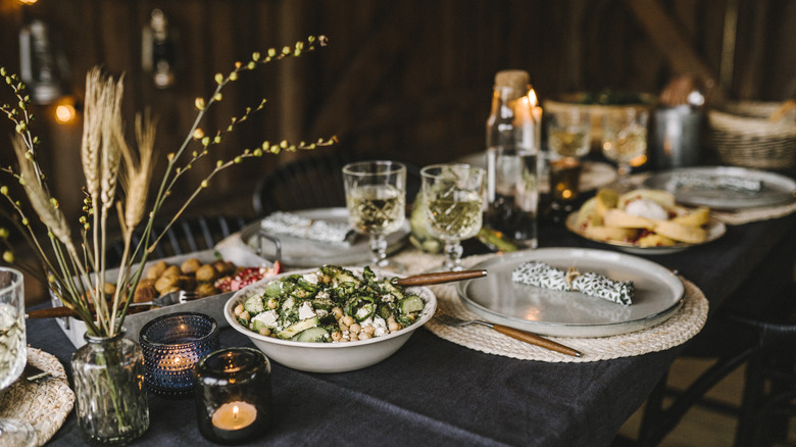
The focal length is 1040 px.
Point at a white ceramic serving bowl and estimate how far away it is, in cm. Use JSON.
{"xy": [330, 351], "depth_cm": 111.9}
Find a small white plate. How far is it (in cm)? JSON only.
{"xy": [573, 303], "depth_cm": 128.2}
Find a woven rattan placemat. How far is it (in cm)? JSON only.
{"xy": [588, 347], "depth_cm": 118.9}
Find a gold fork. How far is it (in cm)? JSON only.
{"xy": [508, 332], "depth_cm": 121.0}
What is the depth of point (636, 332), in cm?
122.4
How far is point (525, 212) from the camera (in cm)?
155.8
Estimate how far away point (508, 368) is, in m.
1.16
